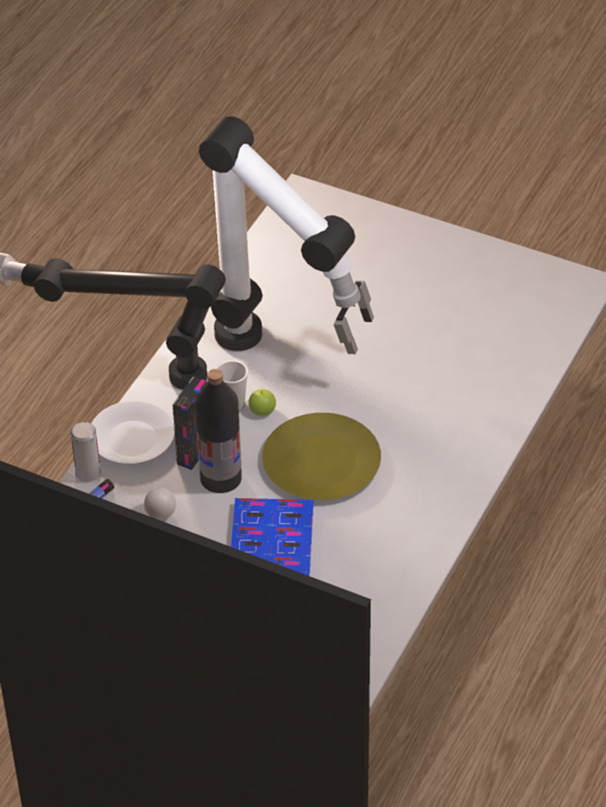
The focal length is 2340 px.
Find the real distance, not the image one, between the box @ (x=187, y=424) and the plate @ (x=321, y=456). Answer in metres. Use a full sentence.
The box @ (x=187, y=424) and the plate @ (x=321, y=456) sit about 0.31 meters from each other.
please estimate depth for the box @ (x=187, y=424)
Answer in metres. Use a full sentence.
The z-distance from the camera to the box @ (x=187, y=424) is 4.83 meters.
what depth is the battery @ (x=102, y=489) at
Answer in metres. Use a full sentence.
The camera's distance to the battery @ (x=102, y=489) comes out to 4.86 meters.
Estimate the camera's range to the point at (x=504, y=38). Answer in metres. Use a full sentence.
The camera depth at the point at (x=504, y=38) is 7.39 meters.
